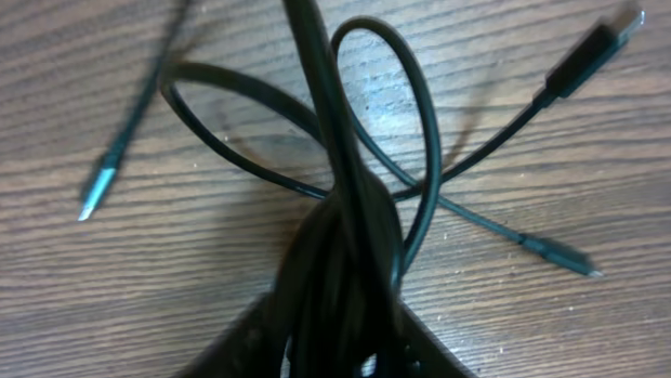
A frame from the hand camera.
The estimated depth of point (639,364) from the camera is 0.188 m.
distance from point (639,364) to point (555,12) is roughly 0.189 m
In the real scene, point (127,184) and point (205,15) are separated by 0.086 m, point to point.
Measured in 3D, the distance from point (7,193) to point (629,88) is 0.304 m.
